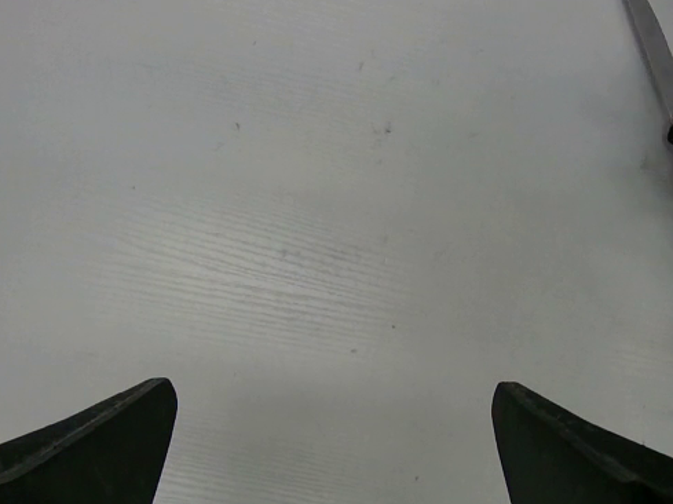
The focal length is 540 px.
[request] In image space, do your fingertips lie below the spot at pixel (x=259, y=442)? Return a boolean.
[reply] False.
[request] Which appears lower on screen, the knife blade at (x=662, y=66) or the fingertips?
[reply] In the picture, the fingertips appear lower than the knife blade at (x=662, y=66).
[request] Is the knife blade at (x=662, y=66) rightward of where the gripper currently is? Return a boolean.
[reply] True
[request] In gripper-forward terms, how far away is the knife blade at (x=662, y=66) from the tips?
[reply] I'd say 12.1 inches.
